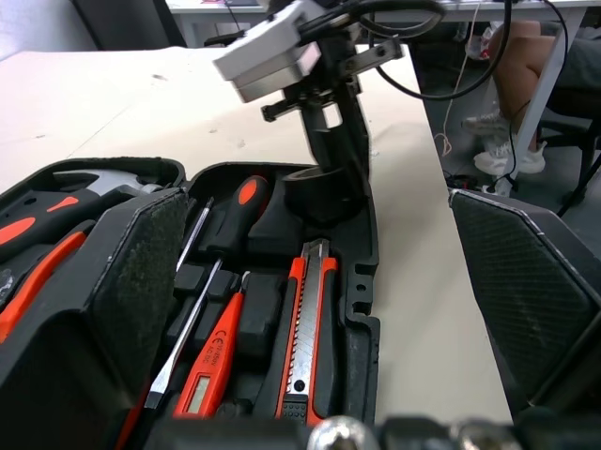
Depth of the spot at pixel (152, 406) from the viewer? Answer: Maybe 16.6 centimetres.
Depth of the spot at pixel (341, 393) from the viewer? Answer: Maybe 16.6 centimetres.
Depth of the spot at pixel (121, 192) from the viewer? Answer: Maybe 28.8 centimetres.
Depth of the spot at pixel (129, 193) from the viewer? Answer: Maybe 29.1 centimetres.
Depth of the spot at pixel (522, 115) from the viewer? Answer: Maybe 123.2 centimetres.
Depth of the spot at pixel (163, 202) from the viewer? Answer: Maybe 8.2 centimetres.
